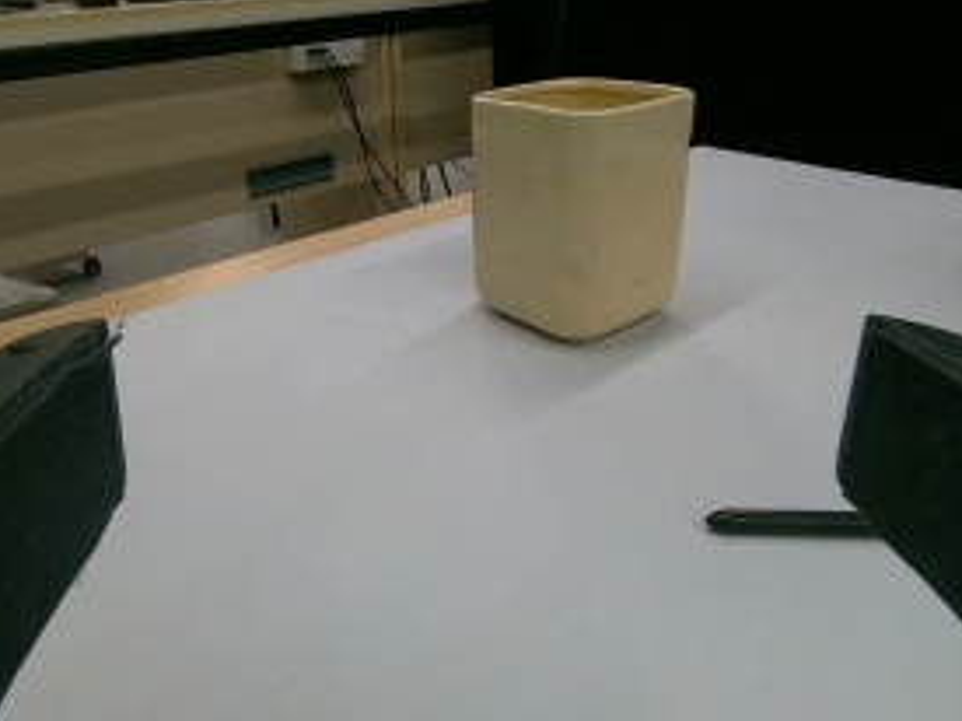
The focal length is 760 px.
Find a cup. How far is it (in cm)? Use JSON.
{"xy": [578, 138], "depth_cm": 31.1}
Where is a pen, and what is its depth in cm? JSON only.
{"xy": [732, 519], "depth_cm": 23.5}
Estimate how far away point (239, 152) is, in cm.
154.9
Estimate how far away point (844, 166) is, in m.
1.031
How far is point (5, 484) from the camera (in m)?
0.065
